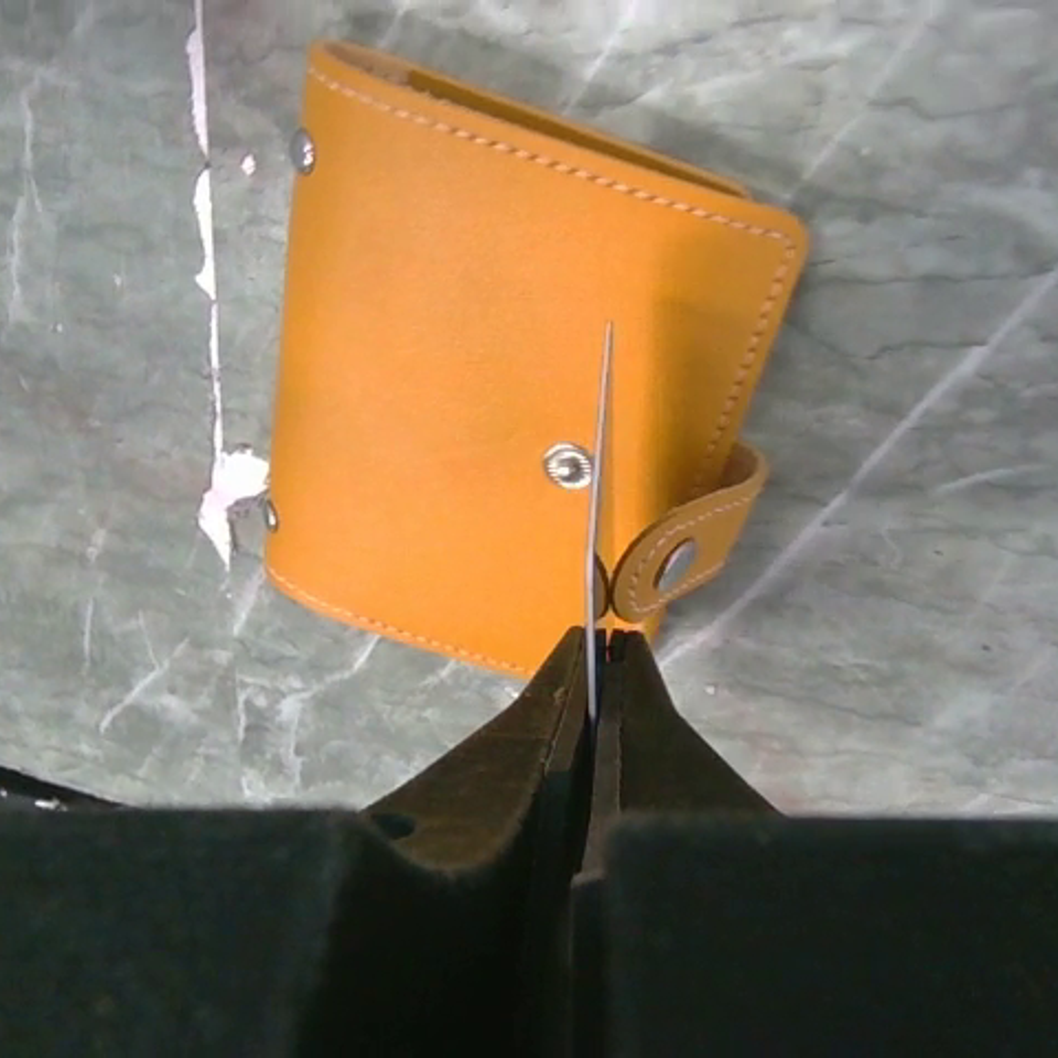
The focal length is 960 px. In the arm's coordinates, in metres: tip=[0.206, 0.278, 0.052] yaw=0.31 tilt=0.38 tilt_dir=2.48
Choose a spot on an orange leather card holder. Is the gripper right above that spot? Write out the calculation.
Orange leather card holder: pixel (497, 232)
Where the gripper would land: (623, 597)
Error right in the image ≈ -0.022 m
Error up in the image ≈ 0.054 m
Image right, in the arm's axes = (cos(yaw), sin(yaw)) = (cos(0.31), sin(0.31)) = (0.952, 0.305)
Image up, in the arm's axes = (-sin(yaw), cos(yaw)) = (-0.305, 0.952)
Move = error right × image right + error up × image up = -0.022 × (0.952, 0.305) + 0.054 × (-0.305, 0.952) = (-0.037, 0.045) m
New position = tip + move = (0.206, 0.278) + (-0.037, 0.045) = (0.169, 0.323) m
Length of the move = √((-0.037)² + 0.045²) = 0.058 m
Lined up (within 0.02 m)? 0.058 ≥ 0.02, so no
